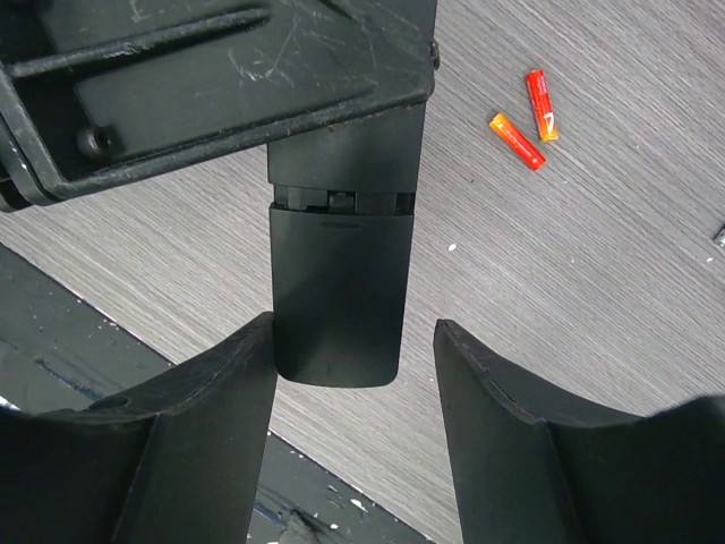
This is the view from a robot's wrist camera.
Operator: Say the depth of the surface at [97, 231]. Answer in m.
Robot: Around 0.300 meters.
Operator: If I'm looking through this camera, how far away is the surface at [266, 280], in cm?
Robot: It's 30.5 centimeters away.
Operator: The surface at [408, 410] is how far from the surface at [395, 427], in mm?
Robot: Just about 17 millimeters.
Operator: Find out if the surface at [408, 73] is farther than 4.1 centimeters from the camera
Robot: yes
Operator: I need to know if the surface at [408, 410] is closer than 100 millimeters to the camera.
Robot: no
